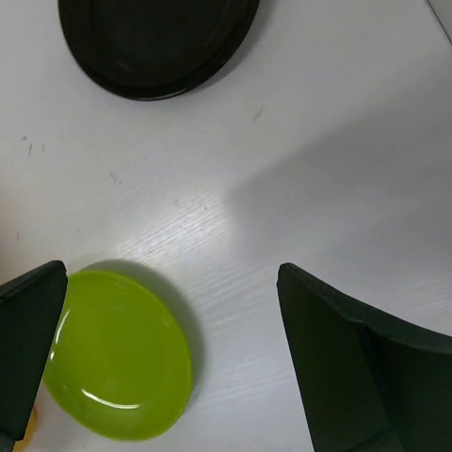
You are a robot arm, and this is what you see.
Left or right of the claw is the black plate at (x=145, y=49)?
left
How much more forward travel do the fingers need to be level with the lime green plate at (x=118, y=371) (inches)? A rough figure will do. Write numbers in words.
one inch
Does the lime green plate at (x=118, y=371) lie on the left-hand or right-hand side of the gripper?
left
